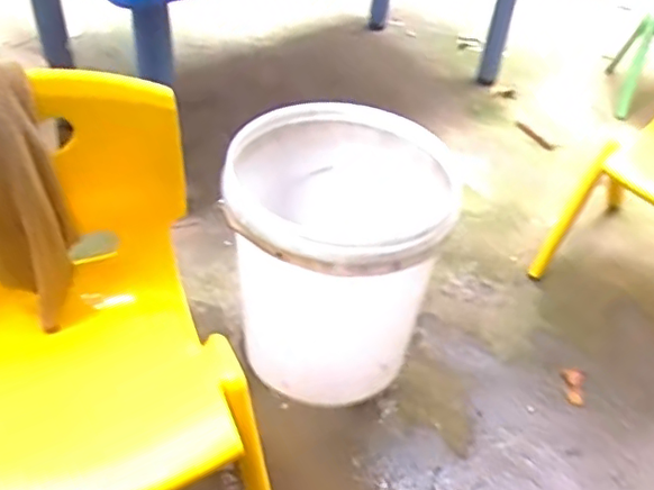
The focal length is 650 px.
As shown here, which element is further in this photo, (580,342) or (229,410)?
(580,342)

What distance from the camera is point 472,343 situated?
1.071 meters

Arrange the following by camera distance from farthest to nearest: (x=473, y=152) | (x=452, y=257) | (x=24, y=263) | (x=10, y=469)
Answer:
(x=473, y=152), (x=452, y=257), (x=24, y=263), (x=10, y=469)

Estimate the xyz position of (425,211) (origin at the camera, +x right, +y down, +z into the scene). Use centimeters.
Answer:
(14.5, -4.9, 96.1)

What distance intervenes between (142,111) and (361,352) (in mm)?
464

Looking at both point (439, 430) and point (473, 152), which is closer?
point (439, 430)

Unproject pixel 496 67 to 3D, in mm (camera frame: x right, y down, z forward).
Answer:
(412, -431, 1585)

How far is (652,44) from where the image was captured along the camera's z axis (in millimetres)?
1520

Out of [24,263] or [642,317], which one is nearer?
[24,263]

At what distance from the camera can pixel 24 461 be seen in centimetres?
61.6

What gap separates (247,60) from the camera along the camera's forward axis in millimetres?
1593

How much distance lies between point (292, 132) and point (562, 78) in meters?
1.015

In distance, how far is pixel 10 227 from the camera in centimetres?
66.5

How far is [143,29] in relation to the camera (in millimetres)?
899

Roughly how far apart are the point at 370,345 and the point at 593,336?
1.429 feet

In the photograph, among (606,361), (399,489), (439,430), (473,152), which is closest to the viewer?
(399,489)

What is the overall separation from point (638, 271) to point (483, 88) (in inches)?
26.57

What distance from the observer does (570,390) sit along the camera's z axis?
1.005 m

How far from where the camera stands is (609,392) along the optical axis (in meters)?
1.010

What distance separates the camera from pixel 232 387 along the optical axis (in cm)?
66.3

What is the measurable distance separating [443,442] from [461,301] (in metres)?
0.276

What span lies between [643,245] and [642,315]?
17.0 centimetres

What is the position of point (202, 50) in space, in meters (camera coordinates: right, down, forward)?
(-0.287, -0.451, 1.513)
